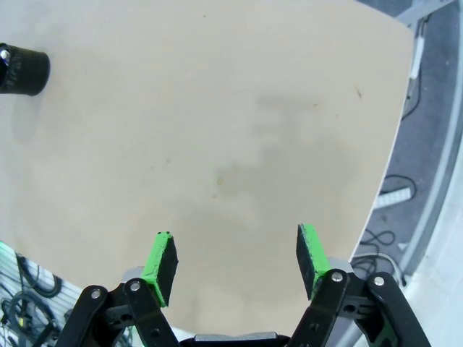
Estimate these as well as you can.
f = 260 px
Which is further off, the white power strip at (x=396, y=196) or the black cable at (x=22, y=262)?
the white power strip
